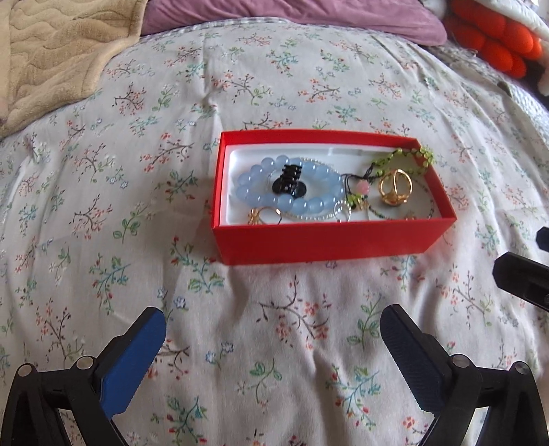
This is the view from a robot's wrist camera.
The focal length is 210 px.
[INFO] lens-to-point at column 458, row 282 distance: 0.18 meters
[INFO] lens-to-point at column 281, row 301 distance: 0.18 meters
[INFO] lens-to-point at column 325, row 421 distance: 0.14 meters
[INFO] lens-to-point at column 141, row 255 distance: 0.19 meters
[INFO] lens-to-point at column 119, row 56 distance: 0.32 meters
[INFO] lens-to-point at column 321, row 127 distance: 0.27 meters
